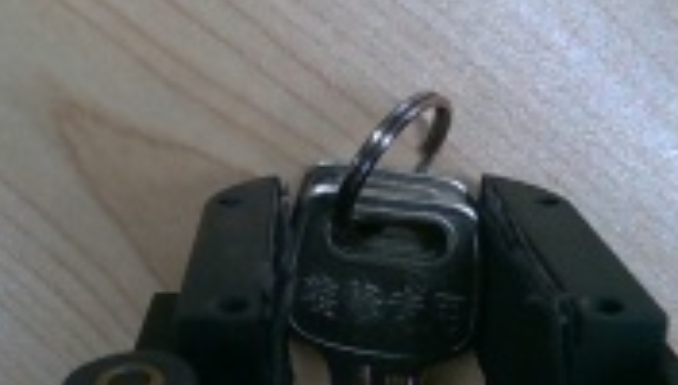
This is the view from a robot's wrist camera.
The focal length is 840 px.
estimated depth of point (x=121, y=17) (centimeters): 11.0
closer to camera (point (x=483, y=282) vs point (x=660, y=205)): point (x=483, y=282)
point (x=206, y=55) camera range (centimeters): 11.1
